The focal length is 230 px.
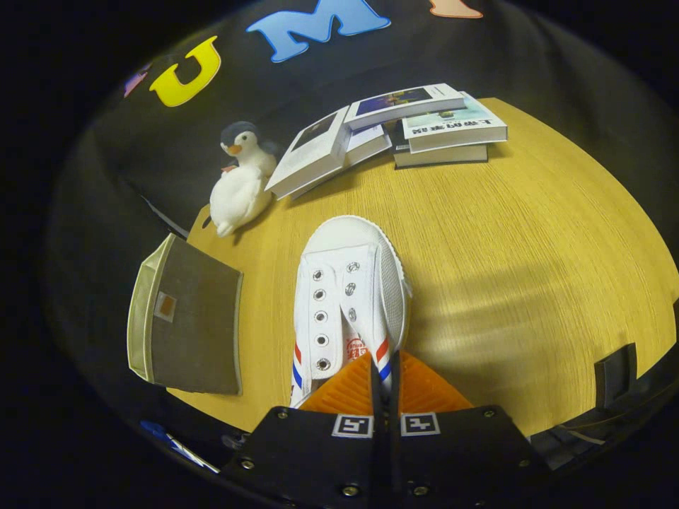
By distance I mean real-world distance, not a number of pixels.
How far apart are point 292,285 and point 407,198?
229mm

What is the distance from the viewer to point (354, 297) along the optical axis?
140 mm

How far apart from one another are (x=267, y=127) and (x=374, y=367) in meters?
0.84

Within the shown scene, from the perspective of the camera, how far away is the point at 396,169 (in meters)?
0.38

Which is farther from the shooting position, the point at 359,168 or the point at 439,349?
the point at 359,168

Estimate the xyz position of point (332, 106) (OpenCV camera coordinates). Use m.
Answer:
(-0.054, -0.539, 0.598)

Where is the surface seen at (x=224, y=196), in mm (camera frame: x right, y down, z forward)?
(-265, -147, 466)

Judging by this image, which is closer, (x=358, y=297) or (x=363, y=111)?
(x=358, y=297)

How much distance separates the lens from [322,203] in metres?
0.42

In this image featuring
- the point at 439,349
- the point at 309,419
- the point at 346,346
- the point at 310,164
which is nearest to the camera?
the point at 309,419

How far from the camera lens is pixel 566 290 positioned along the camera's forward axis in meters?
0.15

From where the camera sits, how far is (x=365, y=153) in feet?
1.26

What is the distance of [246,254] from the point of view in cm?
46.9

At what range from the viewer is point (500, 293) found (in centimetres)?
19.0

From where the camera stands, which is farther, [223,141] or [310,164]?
[223,141]

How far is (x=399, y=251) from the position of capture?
0.926ft

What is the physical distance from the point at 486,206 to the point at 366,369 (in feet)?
0.87

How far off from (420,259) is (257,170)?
1.410 ft

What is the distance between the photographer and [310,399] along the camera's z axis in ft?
0.28

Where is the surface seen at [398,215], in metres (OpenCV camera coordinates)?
(0.082, -0.063, 0.317)

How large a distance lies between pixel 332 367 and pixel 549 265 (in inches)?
9.43

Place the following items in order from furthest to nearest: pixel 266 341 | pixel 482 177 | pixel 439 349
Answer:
pixel 266 341 > pixel 482 177 > pixel 439 349

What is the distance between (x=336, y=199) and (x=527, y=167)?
13.11 inches
